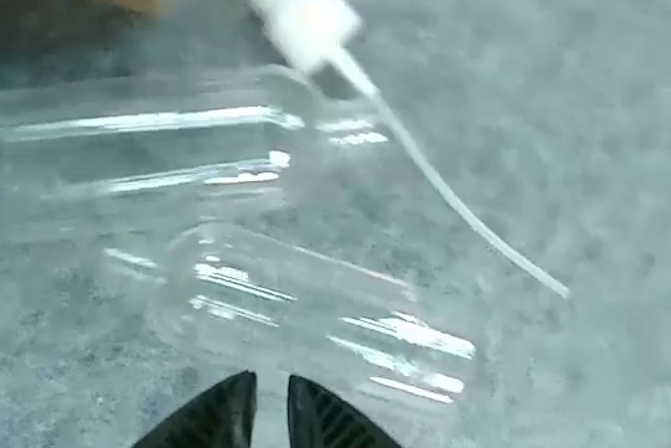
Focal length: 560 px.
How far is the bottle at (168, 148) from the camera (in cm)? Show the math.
Real size ≈ 4.7 cm
Opposite edges: (162, 78), (176, 225)
Apparent size = √((176 − 162)² + (225 − 78)²) = 148 px
Depth = focal length × real size ÷ apparent size = 560 × 4.7 ÷ 148 = 17.8 cm
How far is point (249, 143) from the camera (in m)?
0.184
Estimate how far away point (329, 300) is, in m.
0.197
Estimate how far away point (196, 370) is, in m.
0.198
